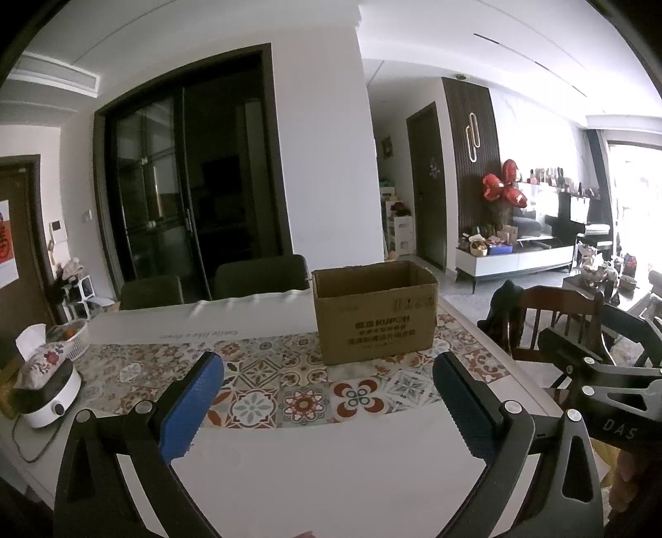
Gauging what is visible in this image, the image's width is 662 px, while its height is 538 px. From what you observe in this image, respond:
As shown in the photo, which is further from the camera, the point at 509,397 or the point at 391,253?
the point at 391,253

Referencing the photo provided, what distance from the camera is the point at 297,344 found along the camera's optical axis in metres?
0.563

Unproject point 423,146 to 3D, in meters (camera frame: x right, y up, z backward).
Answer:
(1.254, 1.779, -2.849)

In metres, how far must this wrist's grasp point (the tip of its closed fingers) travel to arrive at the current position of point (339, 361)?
0.367

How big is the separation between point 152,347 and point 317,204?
122.9 cm

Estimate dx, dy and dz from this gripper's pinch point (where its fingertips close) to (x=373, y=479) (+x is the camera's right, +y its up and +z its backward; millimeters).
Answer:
(58, -212, -113)

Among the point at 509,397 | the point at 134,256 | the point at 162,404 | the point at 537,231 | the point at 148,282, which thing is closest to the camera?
the point at 162,404

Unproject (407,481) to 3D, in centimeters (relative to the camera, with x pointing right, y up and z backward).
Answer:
(9.9, -24.7, -23.1)

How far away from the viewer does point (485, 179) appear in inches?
84.91

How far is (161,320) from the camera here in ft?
2.458

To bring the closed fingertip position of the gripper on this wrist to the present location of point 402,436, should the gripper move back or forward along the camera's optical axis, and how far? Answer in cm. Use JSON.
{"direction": "forward", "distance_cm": 17.1}

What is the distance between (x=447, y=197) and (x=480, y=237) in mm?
622

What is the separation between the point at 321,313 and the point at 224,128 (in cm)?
166.8

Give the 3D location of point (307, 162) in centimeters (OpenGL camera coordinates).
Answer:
(-12.6, 72.2, -142.5)

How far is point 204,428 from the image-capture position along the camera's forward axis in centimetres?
33.4

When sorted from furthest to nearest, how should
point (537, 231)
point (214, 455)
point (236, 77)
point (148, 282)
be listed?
point (537, 231) > point (236, 77) > point (148, 282) > point (214, 455)

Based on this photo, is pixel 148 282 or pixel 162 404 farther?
pixel 148 282

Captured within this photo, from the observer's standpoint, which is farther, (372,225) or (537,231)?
(537,231)

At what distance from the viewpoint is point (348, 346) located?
1.524 feet

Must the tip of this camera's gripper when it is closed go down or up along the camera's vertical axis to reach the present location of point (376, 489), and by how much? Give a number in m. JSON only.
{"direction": "down", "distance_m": 0.218}

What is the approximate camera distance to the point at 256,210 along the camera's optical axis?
165.0 cm

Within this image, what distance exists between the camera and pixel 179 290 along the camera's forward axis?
887mm

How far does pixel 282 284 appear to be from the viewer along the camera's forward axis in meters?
0.923

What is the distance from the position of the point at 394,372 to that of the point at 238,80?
1977mm

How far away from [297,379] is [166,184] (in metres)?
1.741

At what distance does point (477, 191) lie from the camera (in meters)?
2.280

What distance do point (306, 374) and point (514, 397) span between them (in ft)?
1.267
